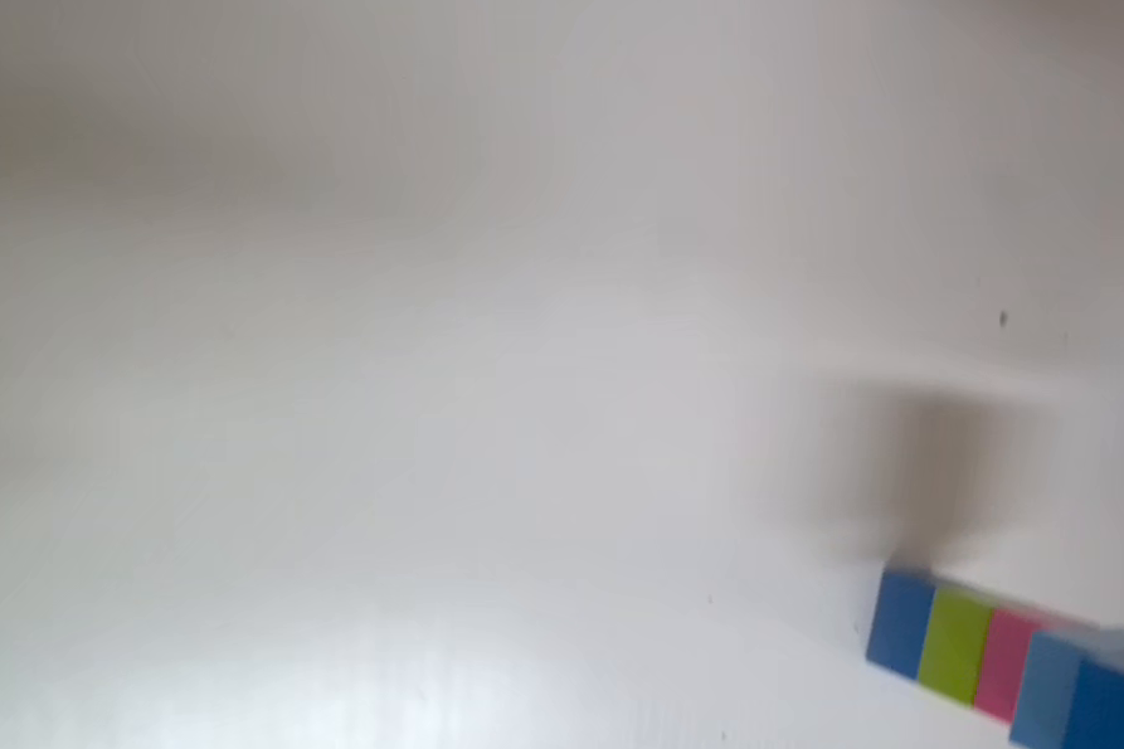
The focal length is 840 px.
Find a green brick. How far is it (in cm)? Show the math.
Location: (959, 613)
Edges: (944, 695), (966, 593)
Size in pixels = √((966 - 944)² + (695 - 593)²) = 104 px
Real size ≈ 3.2 cm
Distance from the camera = focal length · real size / size in pixels = 840 · 3.2 / 104 = 25.8 cm
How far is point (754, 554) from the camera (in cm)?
25.3
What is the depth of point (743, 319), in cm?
23.3
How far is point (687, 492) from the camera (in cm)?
23.3
